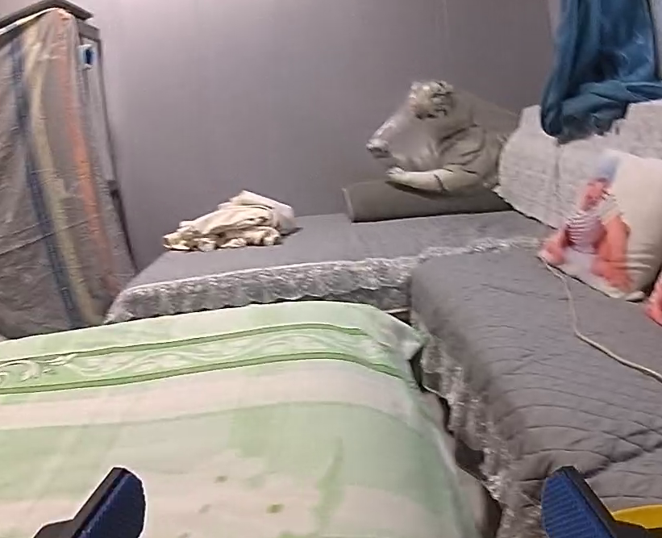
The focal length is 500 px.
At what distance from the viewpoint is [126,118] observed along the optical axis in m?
2.277

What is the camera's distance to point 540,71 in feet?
7.546

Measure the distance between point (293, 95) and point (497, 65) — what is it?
3.413 ft

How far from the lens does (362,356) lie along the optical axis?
575mm

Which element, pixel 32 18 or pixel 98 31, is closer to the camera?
pixel 32 18

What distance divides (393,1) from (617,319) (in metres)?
1.970

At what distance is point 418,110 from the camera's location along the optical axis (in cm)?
205.6

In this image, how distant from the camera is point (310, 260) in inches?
62.60

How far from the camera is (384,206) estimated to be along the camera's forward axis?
214.4 cm

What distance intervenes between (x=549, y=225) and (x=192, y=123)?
5.543 ft

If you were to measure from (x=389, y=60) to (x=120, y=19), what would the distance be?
1380 mm

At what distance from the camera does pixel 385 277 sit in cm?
147.9

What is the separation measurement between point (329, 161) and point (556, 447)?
6.509 ft

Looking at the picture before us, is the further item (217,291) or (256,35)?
(256,35)

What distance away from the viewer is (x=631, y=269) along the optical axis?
998 millimetres

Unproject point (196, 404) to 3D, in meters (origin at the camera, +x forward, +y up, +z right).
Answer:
(0.487, -0.138, -0.141)

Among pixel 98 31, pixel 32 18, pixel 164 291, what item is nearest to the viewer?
pixel 164 291

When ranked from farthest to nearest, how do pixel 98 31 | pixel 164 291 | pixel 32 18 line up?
pixel 98 31 > pixel 32 18 > pixel 164 291

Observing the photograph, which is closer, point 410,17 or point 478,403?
point 478,403

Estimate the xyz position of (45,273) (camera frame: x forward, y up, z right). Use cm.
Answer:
(188.9, 1.5, -123.2)

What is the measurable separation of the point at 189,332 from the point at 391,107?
6.337 feet

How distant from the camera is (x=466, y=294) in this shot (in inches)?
42.93

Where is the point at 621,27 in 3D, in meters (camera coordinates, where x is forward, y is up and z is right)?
(1.547, 1.000, 1.122)
